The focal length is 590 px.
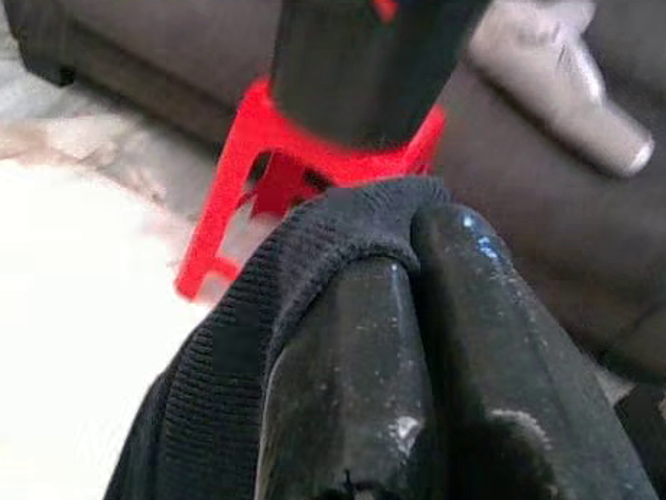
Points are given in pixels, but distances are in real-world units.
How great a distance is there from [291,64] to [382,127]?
0.142 metres

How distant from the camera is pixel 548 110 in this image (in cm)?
98.9

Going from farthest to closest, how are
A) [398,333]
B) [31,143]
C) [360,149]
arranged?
[31,143] > [360,149] > [398,333]

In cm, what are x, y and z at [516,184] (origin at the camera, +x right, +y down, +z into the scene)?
(31.5, -11.3, 102.4)

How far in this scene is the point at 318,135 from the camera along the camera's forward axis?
0.788 meters

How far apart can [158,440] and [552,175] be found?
3.248 ft

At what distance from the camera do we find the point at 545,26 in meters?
1.012

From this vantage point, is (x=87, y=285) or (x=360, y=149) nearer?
(x=360, y=149)

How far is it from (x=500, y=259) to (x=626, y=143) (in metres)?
0.991

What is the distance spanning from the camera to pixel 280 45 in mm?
759

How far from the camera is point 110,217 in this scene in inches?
45.78

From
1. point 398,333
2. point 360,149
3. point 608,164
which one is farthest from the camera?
point 608,164

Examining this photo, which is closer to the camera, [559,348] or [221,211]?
[559,348]

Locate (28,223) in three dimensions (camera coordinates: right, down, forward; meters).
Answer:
(-0.578, -0.051, 1.085)

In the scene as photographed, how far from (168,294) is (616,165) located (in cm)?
79.2

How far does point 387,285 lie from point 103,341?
0.976 metres

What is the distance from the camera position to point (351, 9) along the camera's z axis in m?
0.642

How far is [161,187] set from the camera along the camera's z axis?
1.272 meters

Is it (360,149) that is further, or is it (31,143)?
(31,143)

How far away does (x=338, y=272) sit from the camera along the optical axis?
6.9 centimetres

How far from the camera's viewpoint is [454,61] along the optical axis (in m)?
0.730

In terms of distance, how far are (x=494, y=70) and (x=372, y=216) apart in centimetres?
103.0

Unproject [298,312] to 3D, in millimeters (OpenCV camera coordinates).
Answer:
(-4, 7, 68)
